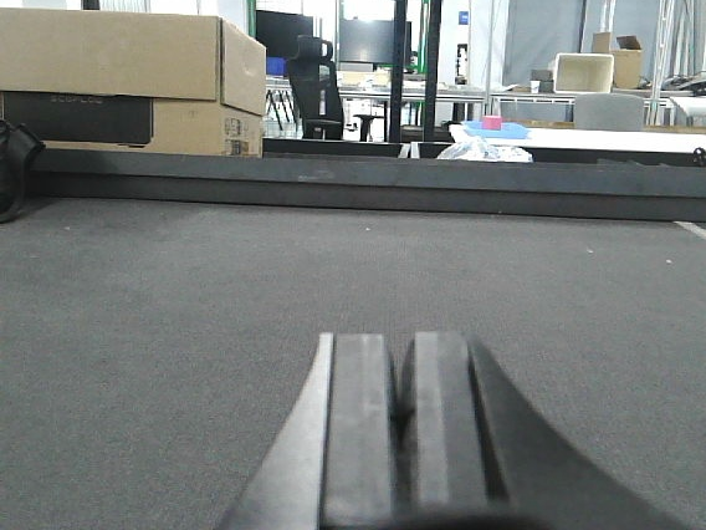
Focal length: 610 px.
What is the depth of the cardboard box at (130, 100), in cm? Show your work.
True size ≈ 20.5 cm
Edges: (128, 149), (134, 14)
Apparent size = √((134 − 128)² + (149 − 14)²) = 135 px
Depth = focal length × true size / apparent size = 610 × 20.5 / 135 = 92.6 cm
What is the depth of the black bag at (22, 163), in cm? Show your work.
True size ≈ 11.1 cm
Edges: (22, 126), (22, 207)
Apparent size = 207 − 126 = 81 px
Depth = focal length × true size / apparent size = 610 × 11.1 / 81 = 83.6 cm
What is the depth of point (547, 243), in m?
0.802
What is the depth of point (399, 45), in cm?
183.2
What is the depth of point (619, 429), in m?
0.406
